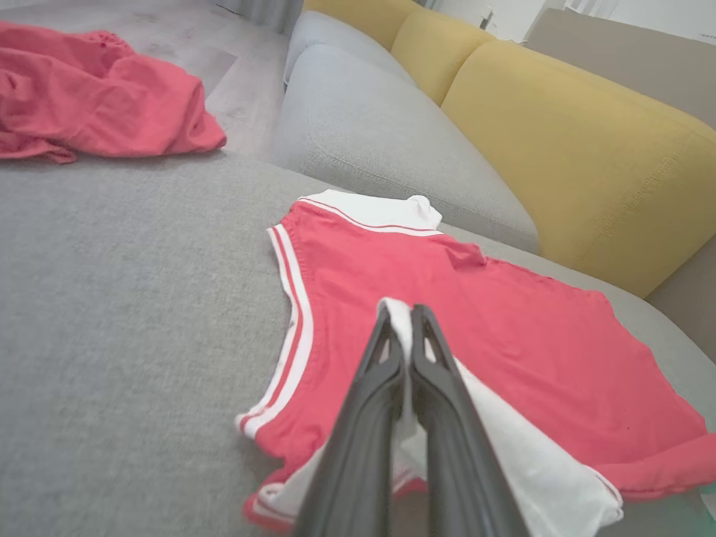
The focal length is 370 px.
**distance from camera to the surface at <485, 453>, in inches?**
That's 2.3 inches.

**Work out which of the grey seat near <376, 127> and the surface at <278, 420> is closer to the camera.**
Going with the surface at <278, 420>.

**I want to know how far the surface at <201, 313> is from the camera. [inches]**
The camera is 8.4 inches from the surface at <201, 313>.

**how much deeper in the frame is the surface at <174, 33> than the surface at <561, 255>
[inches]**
47.5 inches more distance.

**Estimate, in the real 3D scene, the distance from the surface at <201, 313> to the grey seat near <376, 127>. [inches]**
I'd say 24.4 inches.

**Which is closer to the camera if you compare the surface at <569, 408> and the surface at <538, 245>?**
the surface at <569, 408>

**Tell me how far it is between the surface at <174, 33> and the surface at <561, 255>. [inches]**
That's roughly 85.3 inches.

